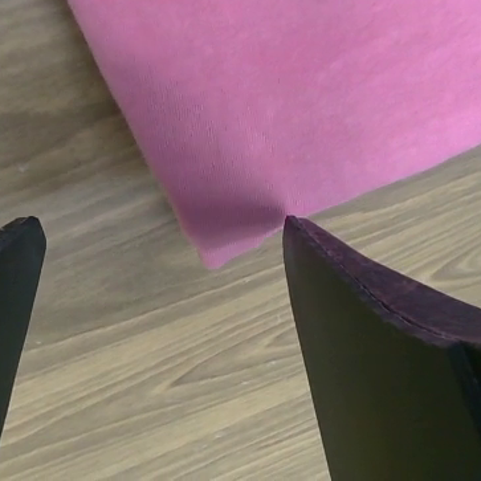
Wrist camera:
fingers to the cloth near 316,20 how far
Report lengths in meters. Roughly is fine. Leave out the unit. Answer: 0.08
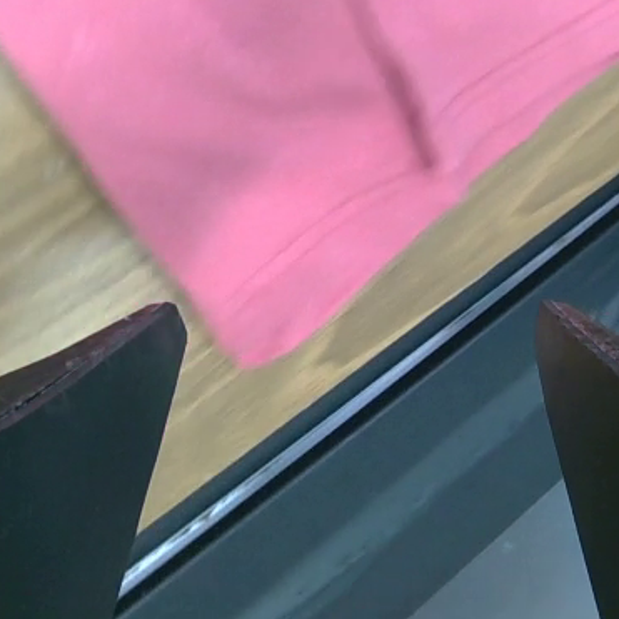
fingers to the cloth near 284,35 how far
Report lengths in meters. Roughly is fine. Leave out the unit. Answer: 0.11
